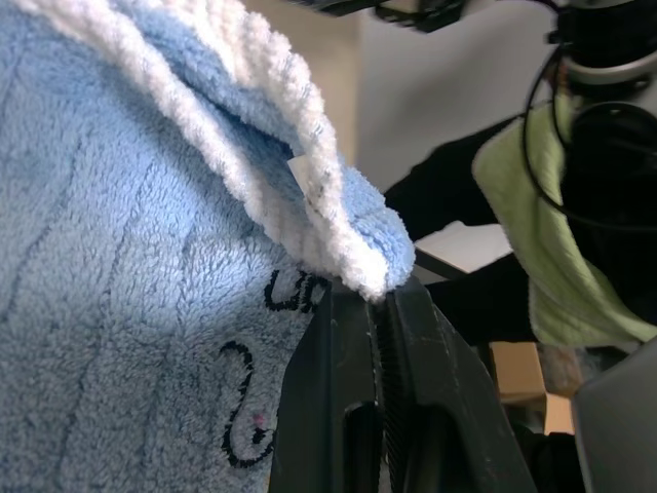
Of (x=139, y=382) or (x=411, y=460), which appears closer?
(x=411, y=460)

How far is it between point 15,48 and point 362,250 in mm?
95

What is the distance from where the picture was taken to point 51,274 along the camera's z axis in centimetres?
8.8

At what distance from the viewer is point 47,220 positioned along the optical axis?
9.2cm

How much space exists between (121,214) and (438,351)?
7.7cm

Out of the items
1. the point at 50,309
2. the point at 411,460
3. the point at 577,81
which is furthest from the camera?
the point at 577,81

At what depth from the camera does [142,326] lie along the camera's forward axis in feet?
0.295

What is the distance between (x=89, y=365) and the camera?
8.6 centimetres

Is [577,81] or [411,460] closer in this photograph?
[411,460]

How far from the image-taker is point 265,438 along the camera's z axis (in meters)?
0.091

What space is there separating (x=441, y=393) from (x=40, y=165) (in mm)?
101

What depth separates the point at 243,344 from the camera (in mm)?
97

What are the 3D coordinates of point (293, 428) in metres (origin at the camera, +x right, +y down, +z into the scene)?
(-0.005, 0.027, 0.060)

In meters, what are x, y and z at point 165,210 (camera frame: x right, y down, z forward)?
(-0.039, -0.009, 0.096)

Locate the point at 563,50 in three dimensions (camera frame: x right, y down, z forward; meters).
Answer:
(0.164, -0.139, 0.280)

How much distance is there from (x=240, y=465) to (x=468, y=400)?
55 mm

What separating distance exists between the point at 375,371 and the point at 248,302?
43 mm

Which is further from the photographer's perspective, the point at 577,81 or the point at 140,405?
the point at 577,81

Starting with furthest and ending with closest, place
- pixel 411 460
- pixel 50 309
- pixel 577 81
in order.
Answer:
1. pixel 577 81
2. pixel 50 309
3. pixel 411 460

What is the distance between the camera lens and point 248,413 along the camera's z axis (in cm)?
9.3

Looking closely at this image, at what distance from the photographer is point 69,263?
0.089 m

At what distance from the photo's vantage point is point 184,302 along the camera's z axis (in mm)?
93
